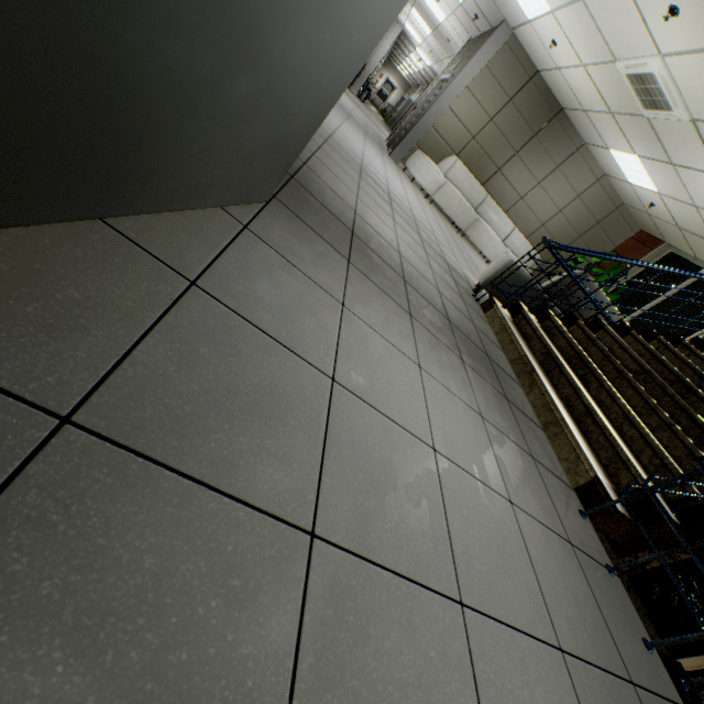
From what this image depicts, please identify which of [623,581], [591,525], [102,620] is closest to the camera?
[102,620]

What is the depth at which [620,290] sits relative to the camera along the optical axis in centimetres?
812

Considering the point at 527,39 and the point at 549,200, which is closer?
the point at 527,39

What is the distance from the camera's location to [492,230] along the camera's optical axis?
895 cm

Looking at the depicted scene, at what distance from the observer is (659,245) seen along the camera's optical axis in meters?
8.73

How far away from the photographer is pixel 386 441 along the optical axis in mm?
1146

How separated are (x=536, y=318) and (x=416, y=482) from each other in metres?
3.83

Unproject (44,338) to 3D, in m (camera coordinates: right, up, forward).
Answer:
(-0.54, 0.02, 0.61)

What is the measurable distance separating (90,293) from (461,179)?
9.54 meters

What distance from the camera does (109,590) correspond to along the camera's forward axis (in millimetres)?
477

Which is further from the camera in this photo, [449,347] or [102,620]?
[449,347]

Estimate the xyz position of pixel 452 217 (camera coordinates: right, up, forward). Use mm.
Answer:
(2466, 3302, 8625)

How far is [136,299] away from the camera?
0.80 metres

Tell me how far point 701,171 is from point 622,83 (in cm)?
182

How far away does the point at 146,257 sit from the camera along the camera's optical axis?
90 centimetres

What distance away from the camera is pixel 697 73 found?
4.09m

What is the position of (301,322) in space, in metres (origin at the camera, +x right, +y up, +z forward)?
(-0.17, 0.10, 1.23)

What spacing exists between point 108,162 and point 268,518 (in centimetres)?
79

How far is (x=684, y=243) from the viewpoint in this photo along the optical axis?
7.77m

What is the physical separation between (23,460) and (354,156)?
4893 mm

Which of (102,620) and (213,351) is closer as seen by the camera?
(102,620)

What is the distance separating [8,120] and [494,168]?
1007 centimetres

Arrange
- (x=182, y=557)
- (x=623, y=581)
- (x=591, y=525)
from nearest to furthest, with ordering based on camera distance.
(x=182, y=557) < (x=623, y=581) < (x=591, y=525)
